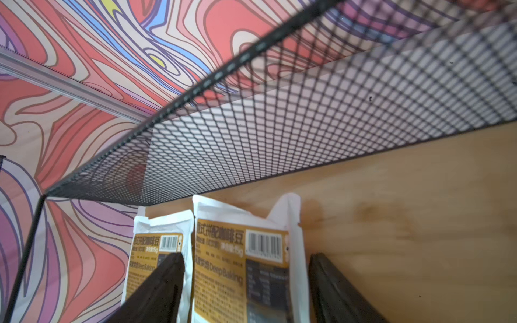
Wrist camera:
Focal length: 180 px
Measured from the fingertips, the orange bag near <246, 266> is 0.4 centimetres away.
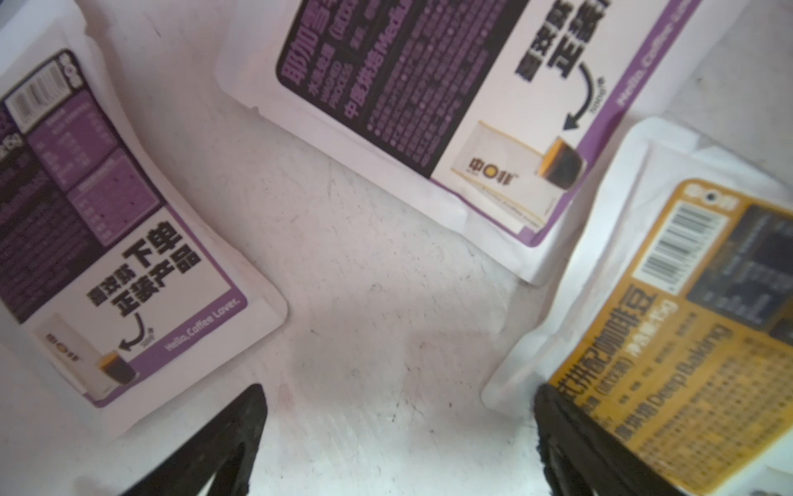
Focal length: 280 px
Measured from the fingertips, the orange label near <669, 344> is 8.5 centimetres away.
